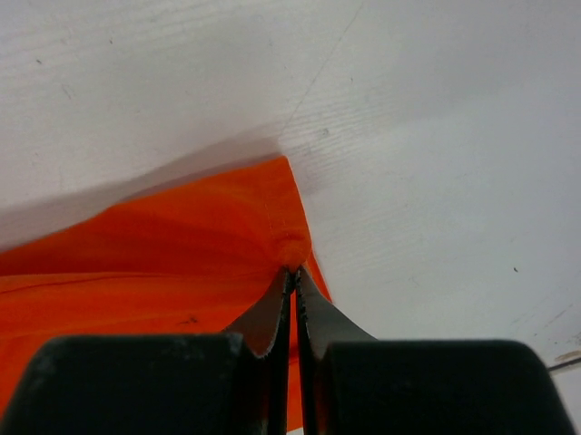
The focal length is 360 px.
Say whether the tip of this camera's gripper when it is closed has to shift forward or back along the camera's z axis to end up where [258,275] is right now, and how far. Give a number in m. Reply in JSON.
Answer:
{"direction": "forward", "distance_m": 0.067}

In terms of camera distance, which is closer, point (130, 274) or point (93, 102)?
point (93, 102)

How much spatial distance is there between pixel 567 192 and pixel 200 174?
256 millimetres

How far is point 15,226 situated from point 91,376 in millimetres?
222

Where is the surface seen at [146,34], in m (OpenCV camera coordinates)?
(-0.072, -0.090, 0.169)

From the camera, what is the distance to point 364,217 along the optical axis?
0.237 m

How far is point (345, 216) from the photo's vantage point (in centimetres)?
23.4

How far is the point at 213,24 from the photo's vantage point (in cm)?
17.2

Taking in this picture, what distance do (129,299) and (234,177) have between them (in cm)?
9.8

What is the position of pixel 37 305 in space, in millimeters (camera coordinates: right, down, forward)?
(-153, 49, 207)

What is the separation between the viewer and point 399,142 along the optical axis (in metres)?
0.216

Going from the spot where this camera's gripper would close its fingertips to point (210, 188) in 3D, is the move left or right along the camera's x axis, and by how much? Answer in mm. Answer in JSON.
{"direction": "left", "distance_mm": 47}

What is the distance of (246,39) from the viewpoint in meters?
0.177

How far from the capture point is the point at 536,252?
27.7 centimetres

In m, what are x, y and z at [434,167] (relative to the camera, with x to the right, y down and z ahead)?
(0.087, -0.036, 0.228)

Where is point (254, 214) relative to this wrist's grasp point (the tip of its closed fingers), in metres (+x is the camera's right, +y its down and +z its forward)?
(-0.023, -0.023, 0.049)

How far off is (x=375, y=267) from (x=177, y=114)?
165mm

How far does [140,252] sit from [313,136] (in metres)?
0.123

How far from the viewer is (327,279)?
25.7 centimetres

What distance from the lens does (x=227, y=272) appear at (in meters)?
0.217

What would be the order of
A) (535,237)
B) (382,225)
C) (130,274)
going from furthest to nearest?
(535,237), (382,225), (130,274)

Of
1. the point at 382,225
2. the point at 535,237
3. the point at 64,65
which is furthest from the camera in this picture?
the point at 535,237

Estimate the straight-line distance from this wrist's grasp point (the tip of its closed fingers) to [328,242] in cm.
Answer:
9.5

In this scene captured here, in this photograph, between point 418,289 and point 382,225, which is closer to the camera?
point 382,225

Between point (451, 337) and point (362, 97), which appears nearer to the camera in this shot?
point (362, 97)

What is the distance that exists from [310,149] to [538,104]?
0.146 m

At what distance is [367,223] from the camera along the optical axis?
0.786 feet
